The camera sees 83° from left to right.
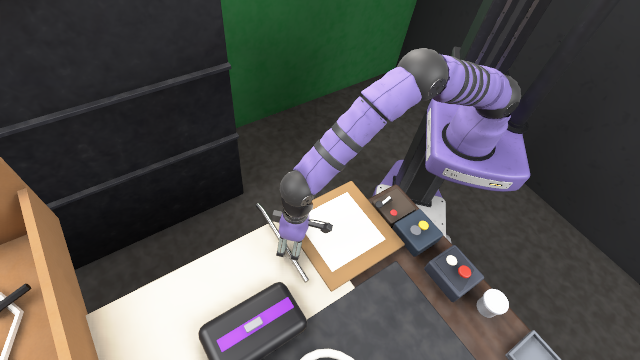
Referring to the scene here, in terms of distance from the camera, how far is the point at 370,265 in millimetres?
943

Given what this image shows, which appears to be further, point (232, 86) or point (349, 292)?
point (232, 86)

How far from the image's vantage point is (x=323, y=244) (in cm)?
96.2

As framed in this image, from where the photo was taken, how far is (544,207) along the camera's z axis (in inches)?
80.91

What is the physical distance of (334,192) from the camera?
106.8 centimetres

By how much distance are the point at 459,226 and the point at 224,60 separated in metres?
1.426

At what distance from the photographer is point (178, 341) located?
0.796 m

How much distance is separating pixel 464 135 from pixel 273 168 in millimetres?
1209

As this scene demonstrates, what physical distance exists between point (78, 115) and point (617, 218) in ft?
7.650

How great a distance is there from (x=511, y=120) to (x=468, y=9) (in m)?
1.169

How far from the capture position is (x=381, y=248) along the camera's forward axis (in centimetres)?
97.5

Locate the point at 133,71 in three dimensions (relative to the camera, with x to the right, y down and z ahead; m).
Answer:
(-0.557, -0.324, 1.082)

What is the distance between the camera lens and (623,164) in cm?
166.8

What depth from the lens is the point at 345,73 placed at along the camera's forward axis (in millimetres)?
2388

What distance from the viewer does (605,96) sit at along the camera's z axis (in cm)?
161.9

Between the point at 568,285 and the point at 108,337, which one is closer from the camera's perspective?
the point at 108,337

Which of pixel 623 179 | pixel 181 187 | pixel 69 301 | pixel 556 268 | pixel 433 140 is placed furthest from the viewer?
pixel 556 268

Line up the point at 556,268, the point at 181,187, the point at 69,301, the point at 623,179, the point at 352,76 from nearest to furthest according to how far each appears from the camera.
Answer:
the point at 69,301 → the point at 181,187 → the point at 623,179 → the point at 556,268 → the point at 352,76

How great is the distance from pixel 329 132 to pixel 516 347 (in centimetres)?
67.7

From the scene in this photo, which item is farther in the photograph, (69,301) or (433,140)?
(433,140)

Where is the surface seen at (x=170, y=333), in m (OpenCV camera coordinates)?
(-0.332, 0.341, 0.804)

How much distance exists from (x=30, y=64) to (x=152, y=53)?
29.6 centimetres

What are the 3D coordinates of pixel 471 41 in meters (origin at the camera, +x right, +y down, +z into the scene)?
(0.440, -0.403, 1.053)
